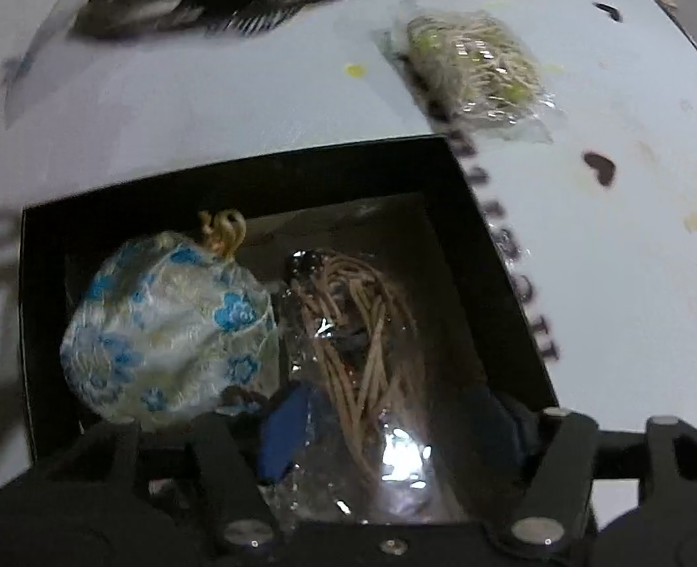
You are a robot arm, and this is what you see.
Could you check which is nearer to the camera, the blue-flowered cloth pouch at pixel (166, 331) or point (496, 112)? The blue-flowered cloth pouch at pixel (166, 331).
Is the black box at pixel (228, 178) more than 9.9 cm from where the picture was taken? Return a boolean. True
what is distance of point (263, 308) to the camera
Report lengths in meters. 0.198 m.
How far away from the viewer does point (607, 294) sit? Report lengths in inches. 10.1 in.
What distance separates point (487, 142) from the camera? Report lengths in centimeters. 28.7 cm.
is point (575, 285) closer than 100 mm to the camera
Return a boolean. False
